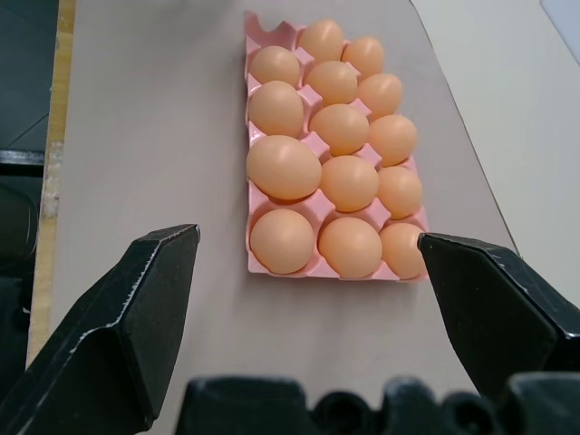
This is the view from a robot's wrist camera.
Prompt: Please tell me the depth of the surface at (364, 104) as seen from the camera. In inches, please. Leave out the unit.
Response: 11.8

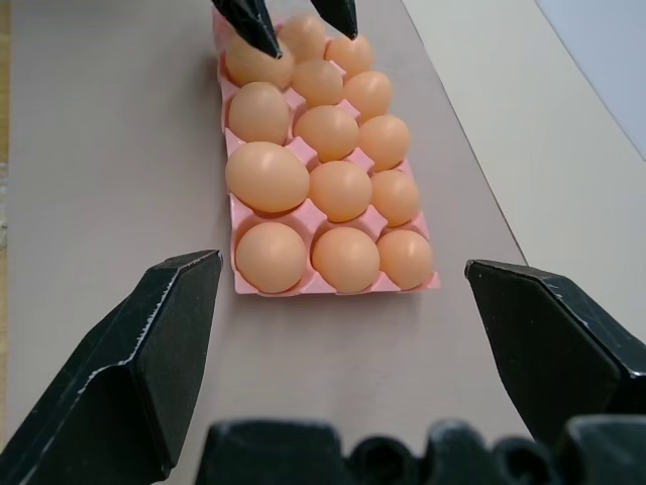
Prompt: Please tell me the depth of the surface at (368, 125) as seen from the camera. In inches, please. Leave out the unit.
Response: 11.5

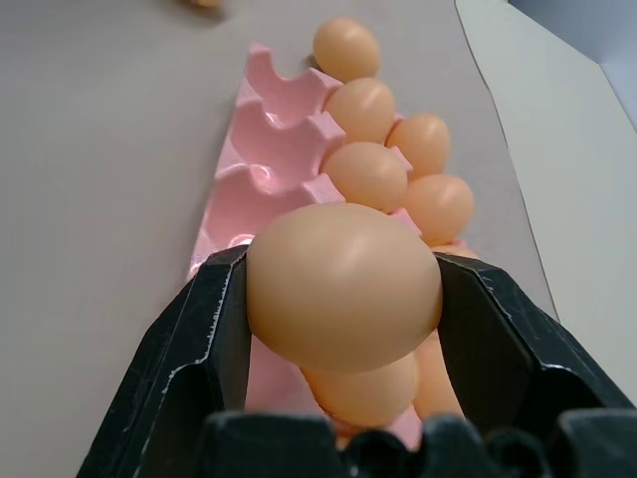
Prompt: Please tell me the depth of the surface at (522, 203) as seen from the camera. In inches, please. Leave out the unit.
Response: 13.1

